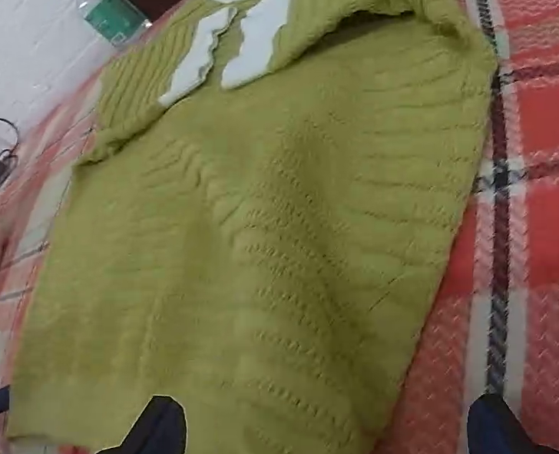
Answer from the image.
- Which has the larger depth value, the bottle or the point at (x=19, y=162)?
- the point at (x=19, y=162)
- Is the camera closer to the point at (x=262, y=157) than to the point at (x=393, y=338)? Write 1 for yes and 0 for no.
- 0
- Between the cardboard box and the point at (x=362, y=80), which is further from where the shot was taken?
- not in this picture
